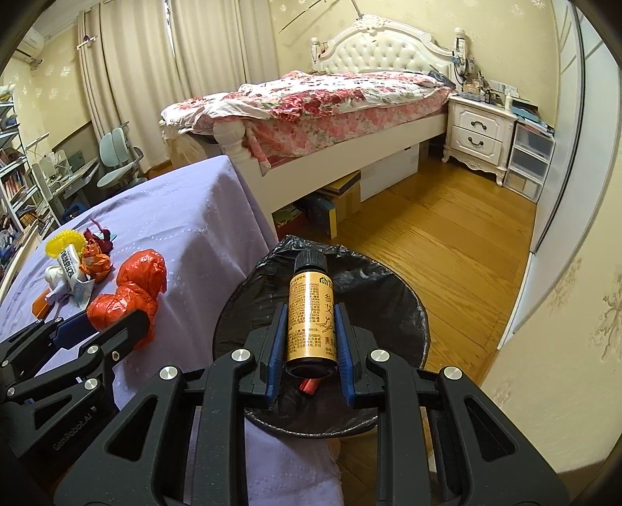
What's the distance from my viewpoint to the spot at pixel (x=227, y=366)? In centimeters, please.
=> 7.0 cm
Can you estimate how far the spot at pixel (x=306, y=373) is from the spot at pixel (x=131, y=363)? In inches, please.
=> 5.1 in
